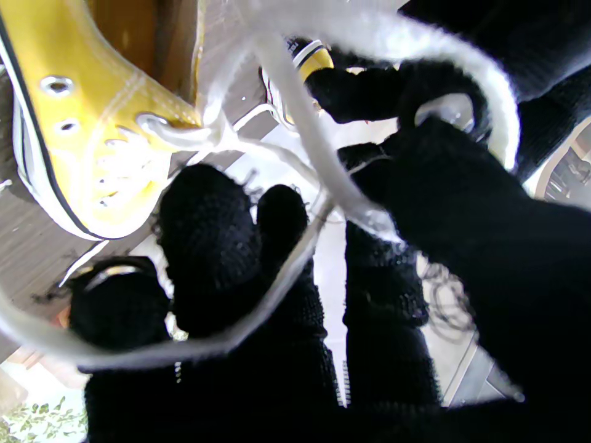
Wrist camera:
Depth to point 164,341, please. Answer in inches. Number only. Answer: 3.2
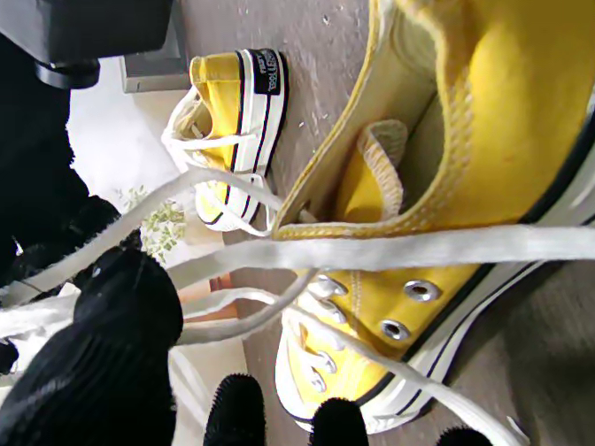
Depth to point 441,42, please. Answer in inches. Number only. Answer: 3.6
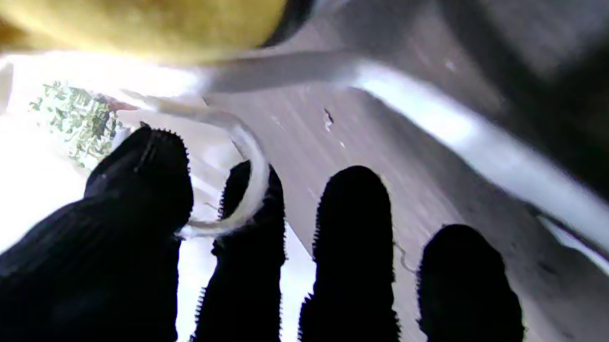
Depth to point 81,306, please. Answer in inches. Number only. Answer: 2.3
